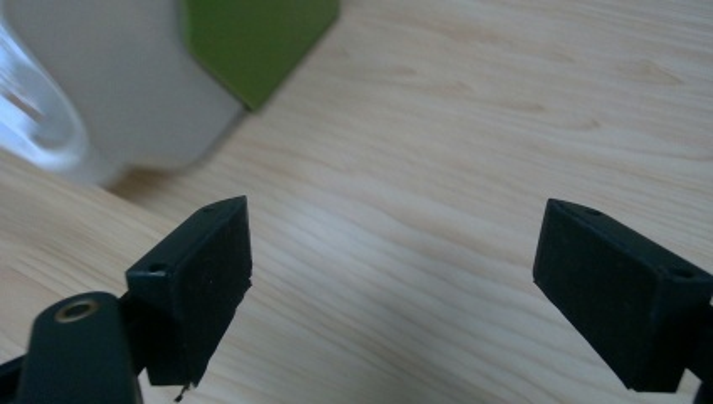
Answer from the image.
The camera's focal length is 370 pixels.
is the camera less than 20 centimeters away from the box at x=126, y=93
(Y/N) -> Y.
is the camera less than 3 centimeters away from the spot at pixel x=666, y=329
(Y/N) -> N.
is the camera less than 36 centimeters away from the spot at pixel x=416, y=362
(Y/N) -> Y.
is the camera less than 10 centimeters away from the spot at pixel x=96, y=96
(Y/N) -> N.
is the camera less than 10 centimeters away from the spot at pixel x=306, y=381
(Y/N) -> N.
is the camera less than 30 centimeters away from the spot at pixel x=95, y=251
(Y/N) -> Y.
